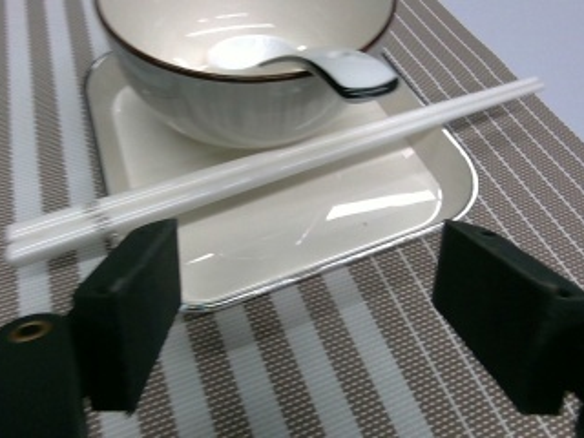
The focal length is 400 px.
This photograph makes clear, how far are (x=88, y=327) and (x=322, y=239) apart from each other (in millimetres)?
115

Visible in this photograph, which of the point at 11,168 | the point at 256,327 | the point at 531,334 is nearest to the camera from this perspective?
the point at 531,334

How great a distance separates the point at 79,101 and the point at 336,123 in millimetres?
135

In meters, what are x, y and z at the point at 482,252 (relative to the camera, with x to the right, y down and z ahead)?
(0.040, 0.007, 0.084)

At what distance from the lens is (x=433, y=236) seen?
177mm

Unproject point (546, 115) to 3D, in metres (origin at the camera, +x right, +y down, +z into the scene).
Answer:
(0.141, -0.057, 0.225)

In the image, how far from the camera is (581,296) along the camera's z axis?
0.223 feet

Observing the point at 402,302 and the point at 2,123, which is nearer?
the point at 402,302

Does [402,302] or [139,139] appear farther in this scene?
[139,139]

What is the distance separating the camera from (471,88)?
0.232 metres

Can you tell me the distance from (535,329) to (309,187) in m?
0.122

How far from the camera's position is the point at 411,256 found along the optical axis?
17.1 centimetres

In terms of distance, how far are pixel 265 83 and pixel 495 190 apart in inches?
5.11

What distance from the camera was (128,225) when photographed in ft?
0.470

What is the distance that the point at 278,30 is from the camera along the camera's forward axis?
0.199 metres

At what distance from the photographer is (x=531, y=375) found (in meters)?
0.072

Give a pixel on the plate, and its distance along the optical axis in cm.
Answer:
(396,207), 18.1 cm

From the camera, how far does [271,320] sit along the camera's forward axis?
15.1 centimetres
